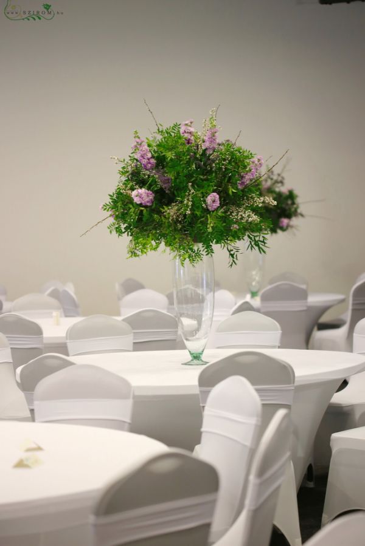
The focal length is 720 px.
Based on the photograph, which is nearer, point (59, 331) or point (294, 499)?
point (294, 499)

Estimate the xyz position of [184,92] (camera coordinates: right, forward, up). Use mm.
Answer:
(29, 9711, 2437)

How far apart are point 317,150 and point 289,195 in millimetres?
2274

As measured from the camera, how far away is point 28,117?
9555mm

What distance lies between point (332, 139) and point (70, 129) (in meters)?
3.54

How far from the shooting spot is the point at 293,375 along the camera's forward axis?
2.85 metres

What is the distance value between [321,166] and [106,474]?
8.39 metres

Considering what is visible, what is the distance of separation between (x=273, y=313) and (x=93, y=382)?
4.31 m

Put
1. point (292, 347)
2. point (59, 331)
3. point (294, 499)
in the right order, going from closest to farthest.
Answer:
point (294, 499) → point (59, 331) → point (292, 347)

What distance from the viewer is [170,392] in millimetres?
2967

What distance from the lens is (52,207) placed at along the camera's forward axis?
31.4ft

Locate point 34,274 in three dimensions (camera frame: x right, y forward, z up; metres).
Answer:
(-1.96, 9.58, -0.02)

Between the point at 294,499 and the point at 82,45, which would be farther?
the point at 82,45

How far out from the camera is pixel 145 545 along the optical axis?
160 cm

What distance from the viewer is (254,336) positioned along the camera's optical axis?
4348mm

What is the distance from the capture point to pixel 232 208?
3.28 m

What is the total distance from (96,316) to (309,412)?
5.11ft

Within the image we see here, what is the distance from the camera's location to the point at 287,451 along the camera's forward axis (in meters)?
2.02

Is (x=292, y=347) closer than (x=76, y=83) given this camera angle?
Yes

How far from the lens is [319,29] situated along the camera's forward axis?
32.0ft

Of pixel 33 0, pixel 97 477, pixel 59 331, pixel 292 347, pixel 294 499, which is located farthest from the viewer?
pixel 33 0

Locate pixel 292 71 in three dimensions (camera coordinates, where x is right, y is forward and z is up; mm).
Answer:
(1496, 9758, 2737)

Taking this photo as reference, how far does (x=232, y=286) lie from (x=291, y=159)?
1.91 meters
